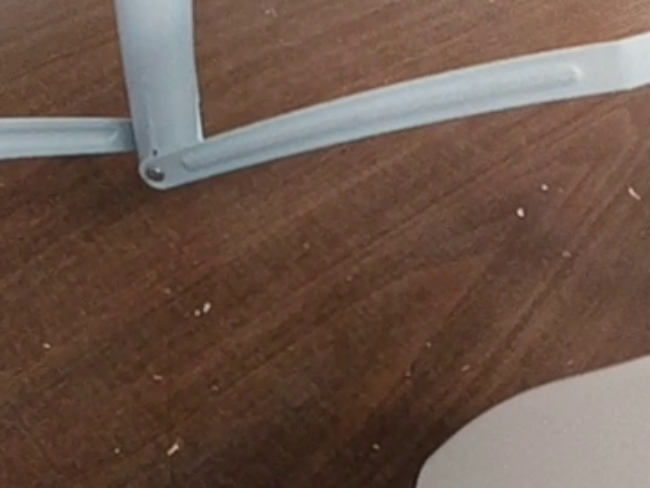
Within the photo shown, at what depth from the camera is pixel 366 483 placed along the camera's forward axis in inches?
6.60

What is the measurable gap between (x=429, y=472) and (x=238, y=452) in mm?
57

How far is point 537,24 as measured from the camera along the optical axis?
0.335 m

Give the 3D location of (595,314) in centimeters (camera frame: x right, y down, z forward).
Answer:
(10.3, 2.5, 21.4)

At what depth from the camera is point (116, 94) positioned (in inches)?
10.07

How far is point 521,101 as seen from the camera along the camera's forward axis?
0.122 m

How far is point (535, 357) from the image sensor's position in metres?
0.200

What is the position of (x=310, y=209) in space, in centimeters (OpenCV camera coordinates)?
(-0.5, -1.3, 22.7)

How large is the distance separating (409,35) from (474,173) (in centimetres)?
10.0

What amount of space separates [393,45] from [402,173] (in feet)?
0.297

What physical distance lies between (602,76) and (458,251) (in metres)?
0.118

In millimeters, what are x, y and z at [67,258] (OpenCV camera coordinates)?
(-91, 3, 203)

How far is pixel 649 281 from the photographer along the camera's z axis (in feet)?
0.746

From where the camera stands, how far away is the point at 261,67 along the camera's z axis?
274mm

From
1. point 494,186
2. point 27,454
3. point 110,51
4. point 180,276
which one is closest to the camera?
point 27,454

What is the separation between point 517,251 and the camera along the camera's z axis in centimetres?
22.7

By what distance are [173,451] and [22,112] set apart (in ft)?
0.556

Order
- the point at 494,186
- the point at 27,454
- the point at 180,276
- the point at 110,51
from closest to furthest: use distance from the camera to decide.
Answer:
the point at 27,454 → the point at 180,276 → the point at 494,186 → the point at 110,51

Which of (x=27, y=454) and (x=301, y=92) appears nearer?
(x=27, y=454)

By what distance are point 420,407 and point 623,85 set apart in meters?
0.116

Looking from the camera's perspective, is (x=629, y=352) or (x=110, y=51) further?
(x=110, y=51)

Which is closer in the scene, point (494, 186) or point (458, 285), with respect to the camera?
point (458, 285)

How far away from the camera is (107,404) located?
0.569ft
